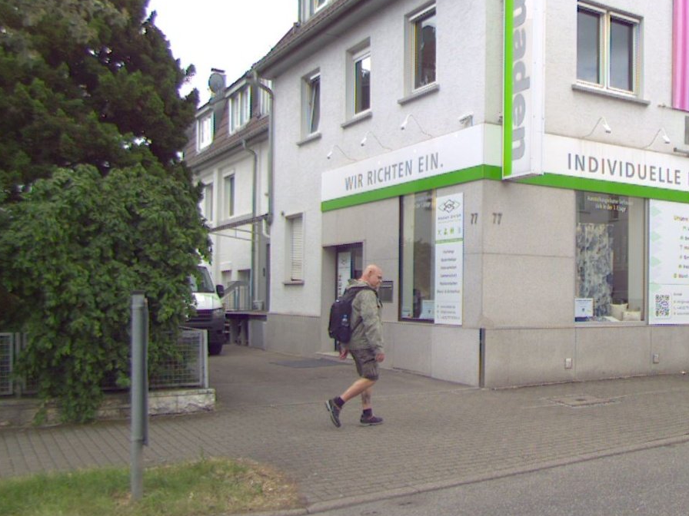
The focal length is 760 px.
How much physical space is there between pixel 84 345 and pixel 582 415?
574 cm

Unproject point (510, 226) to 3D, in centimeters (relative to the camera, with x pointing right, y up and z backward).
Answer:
(259, 48, -1153)

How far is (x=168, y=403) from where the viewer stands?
30.5 ft

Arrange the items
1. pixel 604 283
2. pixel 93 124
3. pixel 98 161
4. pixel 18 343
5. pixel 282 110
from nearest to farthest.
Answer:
pixel 18 343 < pixel 93 124 < pixel 98 161 < pixel 604 283 < pixel 282 110

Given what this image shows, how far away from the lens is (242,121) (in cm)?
2724

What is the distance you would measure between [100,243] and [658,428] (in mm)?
6661

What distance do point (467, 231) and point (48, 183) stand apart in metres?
5.73

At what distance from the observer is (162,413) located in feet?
29.4

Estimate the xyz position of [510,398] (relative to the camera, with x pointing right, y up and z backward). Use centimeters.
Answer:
(222, -181, -985)

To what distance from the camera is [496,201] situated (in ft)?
37.6

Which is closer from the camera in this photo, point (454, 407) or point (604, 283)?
point (454, 407)

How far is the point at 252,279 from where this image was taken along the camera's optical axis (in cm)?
2567

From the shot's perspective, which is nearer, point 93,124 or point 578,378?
point 93,124

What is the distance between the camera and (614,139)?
12614 mm

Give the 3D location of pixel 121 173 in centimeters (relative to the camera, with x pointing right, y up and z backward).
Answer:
(-287, 106, -1053)

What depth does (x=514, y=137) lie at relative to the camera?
36.3 feet

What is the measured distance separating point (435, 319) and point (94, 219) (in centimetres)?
540

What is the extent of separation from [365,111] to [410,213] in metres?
2.07

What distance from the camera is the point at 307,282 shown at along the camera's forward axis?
17.0 m

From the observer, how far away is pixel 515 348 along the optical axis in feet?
37.6

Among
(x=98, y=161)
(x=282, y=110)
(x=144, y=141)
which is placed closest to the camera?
(x=98, y=161)

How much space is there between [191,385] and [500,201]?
5.25m

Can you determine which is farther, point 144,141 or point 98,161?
point 144,141
